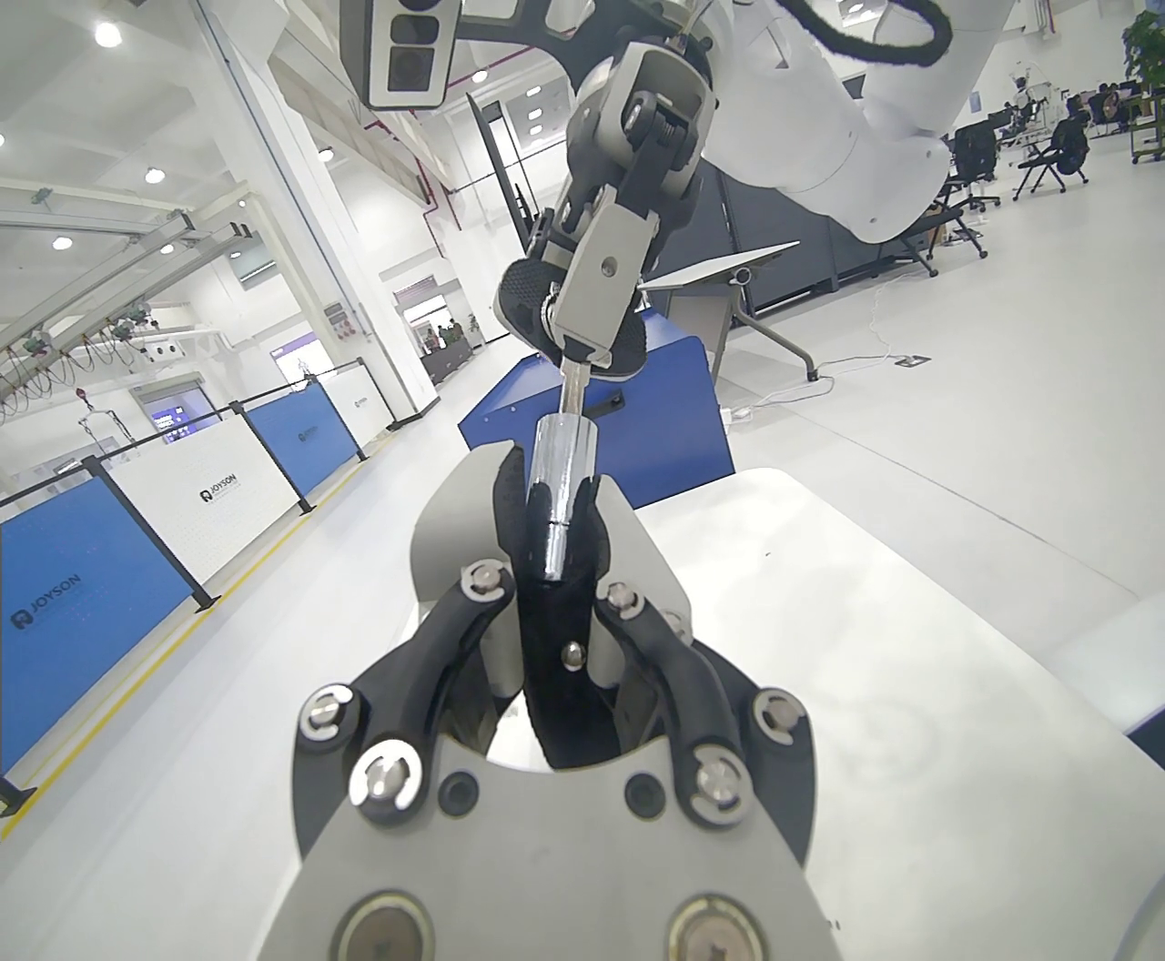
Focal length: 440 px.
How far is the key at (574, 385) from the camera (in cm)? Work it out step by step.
Actual size ≈ 1.8 cm
Edges: (573, 413), (575, 362)
Size in pixels = √((575 − 573)² + (413 − 362)²) = 51 px
Depth = focal length × actual size / size in pixels = 440 × 1.8 / 51 = 15.5 cm
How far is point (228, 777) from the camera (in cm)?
136.3
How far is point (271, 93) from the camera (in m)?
4.38
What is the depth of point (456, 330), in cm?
773.8
